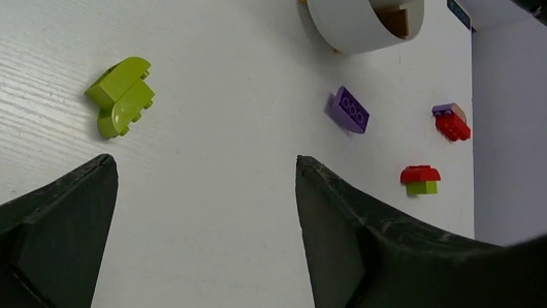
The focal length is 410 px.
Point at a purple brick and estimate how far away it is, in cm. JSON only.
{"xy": [347, 112], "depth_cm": 51.8}
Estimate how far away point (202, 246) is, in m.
0.38
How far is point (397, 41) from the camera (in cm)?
48.0
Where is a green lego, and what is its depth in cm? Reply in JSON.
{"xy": [120, 93], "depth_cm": 31.8}
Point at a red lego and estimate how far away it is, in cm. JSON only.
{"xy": [452, 127], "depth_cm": 69.3}
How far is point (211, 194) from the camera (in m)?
0.40
